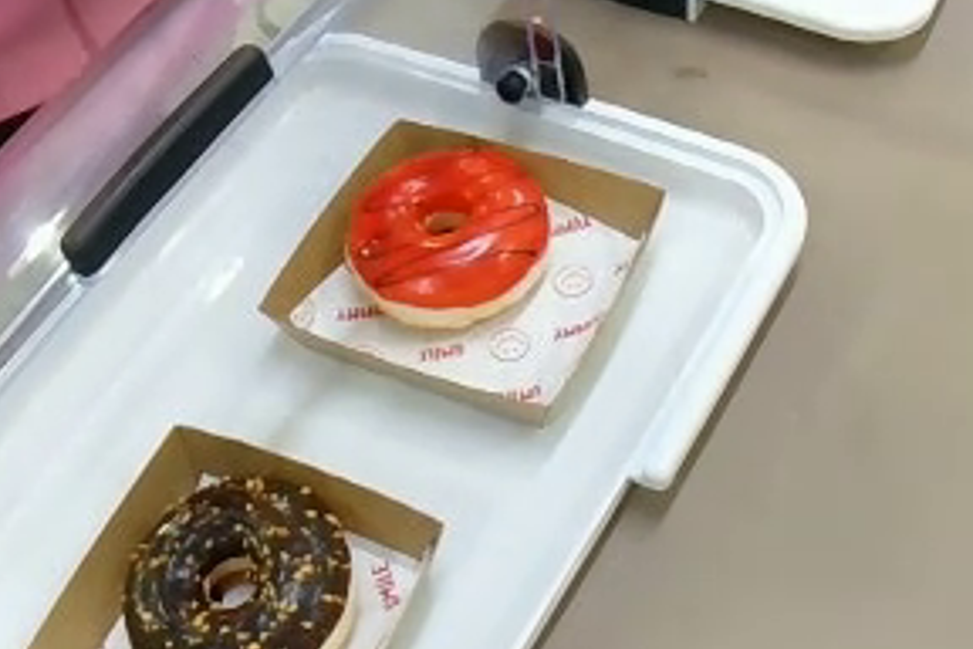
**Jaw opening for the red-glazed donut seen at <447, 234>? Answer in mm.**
I'd put it at 88 mm.

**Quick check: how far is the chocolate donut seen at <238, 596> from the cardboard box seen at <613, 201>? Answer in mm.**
Roughly 246 mm in a straight line.

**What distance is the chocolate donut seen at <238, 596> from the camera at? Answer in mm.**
Roughly 459 mm.

